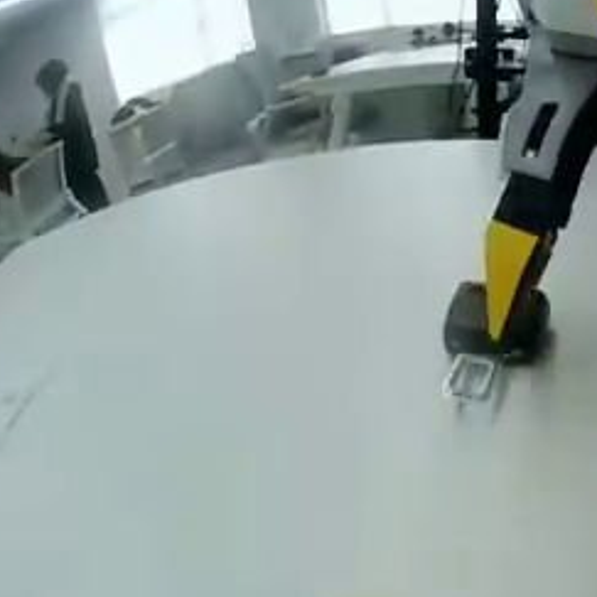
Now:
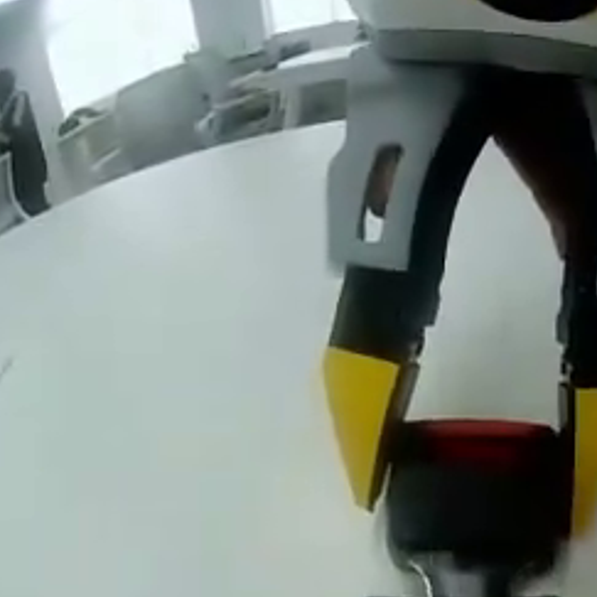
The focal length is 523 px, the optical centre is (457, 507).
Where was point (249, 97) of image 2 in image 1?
[300, 99]
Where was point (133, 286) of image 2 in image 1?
[175, 299]
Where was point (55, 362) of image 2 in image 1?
[101, 364]
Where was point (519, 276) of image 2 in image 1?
hidden
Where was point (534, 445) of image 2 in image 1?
moved
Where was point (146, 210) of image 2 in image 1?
[191, 221]
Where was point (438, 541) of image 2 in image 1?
moved
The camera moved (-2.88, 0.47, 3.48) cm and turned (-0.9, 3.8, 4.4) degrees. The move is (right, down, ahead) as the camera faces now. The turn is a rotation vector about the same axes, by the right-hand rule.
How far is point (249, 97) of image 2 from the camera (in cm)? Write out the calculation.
Match in image 1: (300, 99)
Lens distortion: too large to triangulate
Estimated depth ≈ 163.7 cm
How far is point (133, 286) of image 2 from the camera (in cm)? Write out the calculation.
Match in image 1: (175, 299)
Lens distortion: too large to triangulate
Estimated depth ≈ 28.9 cm
